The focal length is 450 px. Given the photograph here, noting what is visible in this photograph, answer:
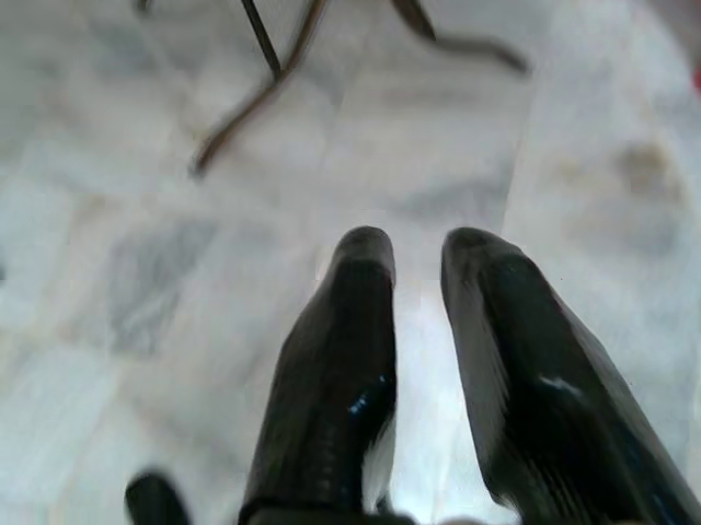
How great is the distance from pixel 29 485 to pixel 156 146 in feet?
1.943

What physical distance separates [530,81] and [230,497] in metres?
0.890

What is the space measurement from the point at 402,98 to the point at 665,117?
1.630ft

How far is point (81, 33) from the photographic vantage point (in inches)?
36.33

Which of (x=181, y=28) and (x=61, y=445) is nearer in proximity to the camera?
(x=61, y=445)

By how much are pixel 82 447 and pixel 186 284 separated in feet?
0.937

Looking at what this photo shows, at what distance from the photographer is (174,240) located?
78.0cm

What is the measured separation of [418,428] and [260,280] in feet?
1.120

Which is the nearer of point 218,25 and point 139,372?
point 139,372

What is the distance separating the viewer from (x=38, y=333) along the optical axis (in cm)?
73.9

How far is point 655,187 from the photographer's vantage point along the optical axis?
796mm

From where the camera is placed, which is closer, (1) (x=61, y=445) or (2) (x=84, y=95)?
(1) (x=61, y=445)

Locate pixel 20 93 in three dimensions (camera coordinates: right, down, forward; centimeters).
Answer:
(-66.4, -33.2, 88.6)

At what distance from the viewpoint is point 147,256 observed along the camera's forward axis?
0.773 metres

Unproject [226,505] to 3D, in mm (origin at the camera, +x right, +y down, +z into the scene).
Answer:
(-177, 356, 628)

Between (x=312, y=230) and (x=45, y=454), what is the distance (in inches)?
21.14

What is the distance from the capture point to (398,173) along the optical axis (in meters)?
0.805

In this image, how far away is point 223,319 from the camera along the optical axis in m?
0.712

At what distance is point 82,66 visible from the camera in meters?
0.897

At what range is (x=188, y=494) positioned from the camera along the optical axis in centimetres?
63.6

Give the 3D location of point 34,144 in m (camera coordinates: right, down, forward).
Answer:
(-0.615, -0.221, 0.856)
